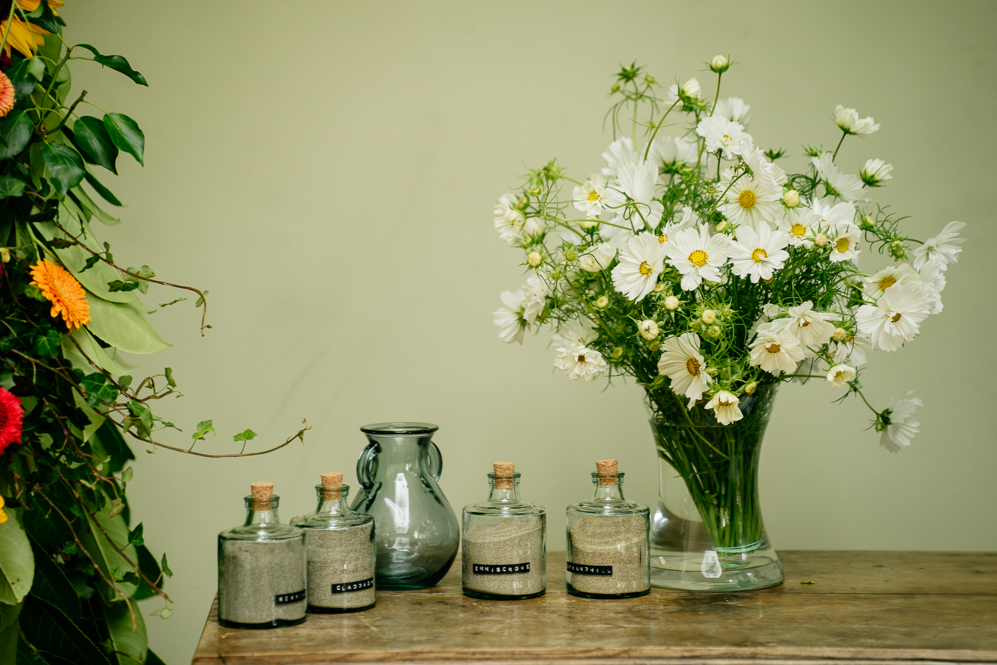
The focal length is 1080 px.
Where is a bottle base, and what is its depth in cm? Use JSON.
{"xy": [500, 595], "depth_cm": 99.9}
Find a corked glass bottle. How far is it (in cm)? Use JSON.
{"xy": [261, 567], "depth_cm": 91.6}
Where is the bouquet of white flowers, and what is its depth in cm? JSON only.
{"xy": [718, 279], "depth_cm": 91.8}
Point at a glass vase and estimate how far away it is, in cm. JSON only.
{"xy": [711, 497], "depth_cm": 101.4}
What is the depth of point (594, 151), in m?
1.36
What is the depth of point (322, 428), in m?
1.33
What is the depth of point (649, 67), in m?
1.36
